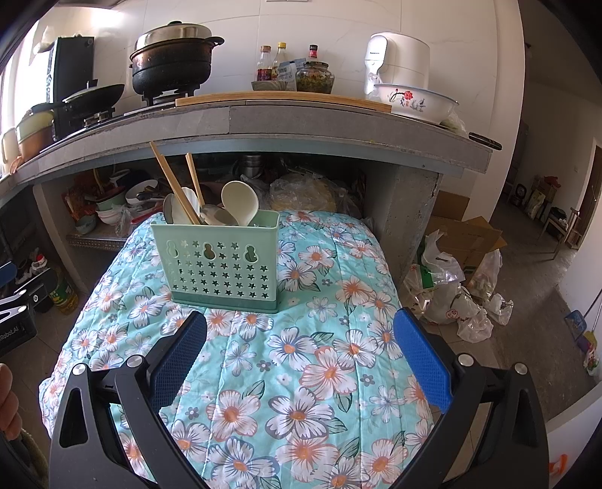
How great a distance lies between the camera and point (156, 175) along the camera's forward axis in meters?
0.870

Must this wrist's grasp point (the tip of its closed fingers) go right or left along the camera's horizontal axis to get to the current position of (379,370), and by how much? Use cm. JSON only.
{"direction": "right", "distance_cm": 10.7}

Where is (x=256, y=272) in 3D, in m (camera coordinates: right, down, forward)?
(-0.057, 0.033, 0.313)

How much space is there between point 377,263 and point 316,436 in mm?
342

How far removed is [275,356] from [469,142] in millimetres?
588

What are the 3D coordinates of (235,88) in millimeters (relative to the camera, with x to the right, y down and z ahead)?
(-266, -678, 781)

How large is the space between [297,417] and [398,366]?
154 millimetres

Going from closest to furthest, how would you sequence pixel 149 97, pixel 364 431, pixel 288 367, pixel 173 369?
pixel 173 369
pixel 364 431
pixel 288 367
pixel 149 97

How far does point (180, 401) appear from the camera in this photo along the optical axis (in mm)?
219

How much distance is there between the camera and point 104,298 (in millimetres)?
321

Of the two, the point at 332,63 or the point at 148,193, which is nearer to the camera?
the point at 148,193

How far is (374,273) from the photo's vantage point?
41.9 centimetres

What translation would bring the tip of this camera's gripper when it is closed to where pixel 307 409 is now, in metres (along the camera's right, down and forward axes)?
(0.010, 0.156, 0.098)

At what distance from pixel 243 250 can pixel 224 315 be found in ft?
0.380

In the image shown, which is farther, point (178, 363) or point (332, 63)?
point (332, 63)

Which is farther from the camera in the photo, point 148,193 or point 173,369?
point 148,193

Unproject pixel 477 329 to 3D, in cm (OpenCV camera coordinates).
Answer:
(87.2, 39.6, 82.5)

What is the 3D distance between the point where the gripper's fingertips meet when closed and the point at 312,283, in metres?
0.267

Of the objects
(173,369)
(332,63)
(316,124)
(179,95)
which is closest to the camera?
(173,369)

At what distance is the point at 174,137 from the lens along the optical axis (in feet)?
1.308

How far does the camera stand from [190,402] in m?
0.220

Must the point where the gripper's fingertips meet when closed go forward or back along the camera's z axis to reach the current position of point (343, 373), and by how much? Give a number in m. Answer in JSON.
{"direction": "forward", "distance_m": 0.135}

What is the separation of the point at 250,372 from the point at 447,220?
0.822 m

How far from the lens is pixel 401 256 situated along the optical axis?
65.0 centimetres

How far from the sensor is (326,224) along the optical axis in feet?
1.811

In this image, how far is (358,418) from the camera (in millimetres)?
213

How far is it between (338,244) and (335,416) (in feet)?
1.112
